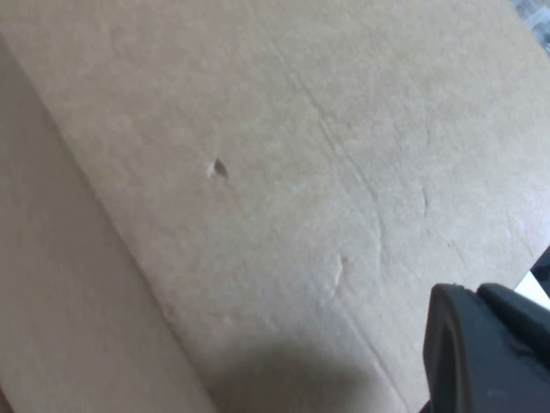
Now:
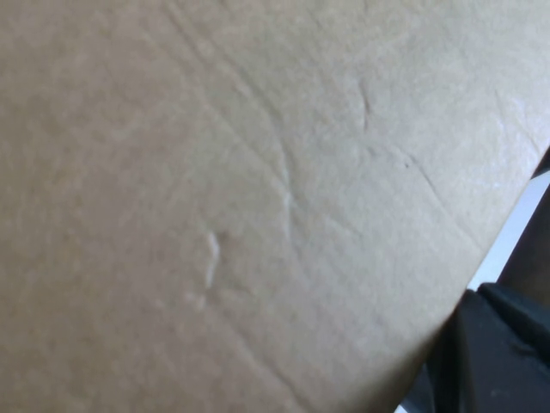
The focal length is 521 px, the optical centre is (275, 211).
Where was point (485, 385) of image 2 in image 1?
on the gripper
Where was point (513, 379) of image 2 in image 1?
on the gripper
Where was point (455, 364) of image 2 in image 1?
on the gripper
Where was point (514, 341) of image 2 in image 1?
on the gripper
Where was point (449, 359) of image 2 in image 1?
on the gripper
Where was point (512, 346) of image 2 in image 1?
on the gripper
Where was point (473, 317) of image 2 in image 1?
on the gripper
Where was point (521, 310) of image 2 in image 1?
on the gripper
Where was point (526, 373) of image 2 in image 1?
on the gripper
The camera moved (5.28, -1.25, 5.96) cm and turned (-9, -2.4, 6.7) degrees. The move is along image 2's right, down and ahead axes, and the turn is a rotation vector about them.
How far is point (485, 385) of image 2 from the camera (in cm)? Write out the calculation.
Same point in image 1: it moves with the camera, so can't triangulate
Depth ≈ 7.5 cm
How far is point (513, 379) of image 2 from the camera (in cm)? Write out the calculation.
Same point in image 1: it moves with the camera, so can't triangulate
Depth ≈ 7.7 cm
